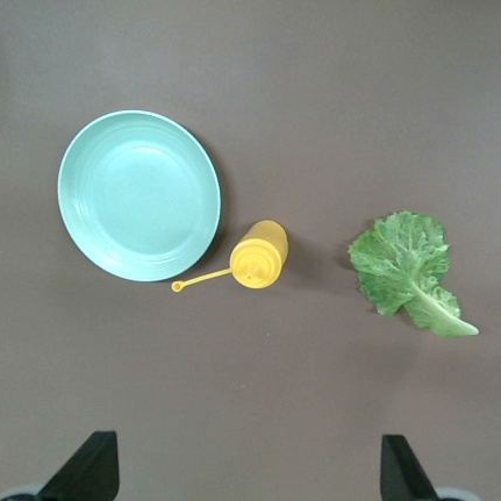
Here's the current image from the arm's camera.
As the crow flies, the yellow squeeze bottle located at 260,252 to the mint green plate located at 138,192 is 22.3 cm.
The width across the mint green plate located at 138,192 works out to 19.6 cm.
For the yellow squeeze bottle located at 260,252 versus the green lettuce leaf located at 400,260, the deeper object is the green lettuce leaf.
